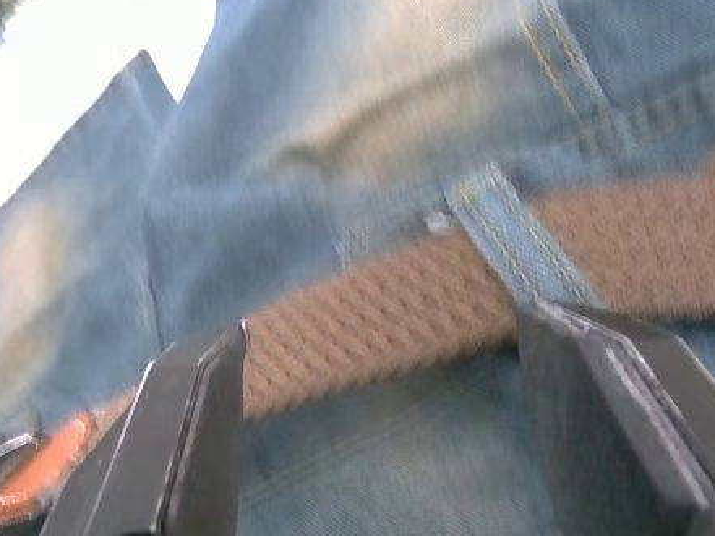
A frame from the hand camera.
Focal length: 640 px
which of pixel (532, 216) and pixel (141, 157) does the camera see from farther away pixel (141, 157)
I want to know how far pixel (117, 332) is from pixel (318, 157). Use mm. approximately 115 millimetres
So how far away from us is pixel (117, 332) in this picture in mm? approximately 264 millimetres
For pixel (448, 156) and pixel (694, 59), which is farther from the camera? pixel (448, 156)
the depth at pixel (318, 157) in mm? approximately 231 millimetres
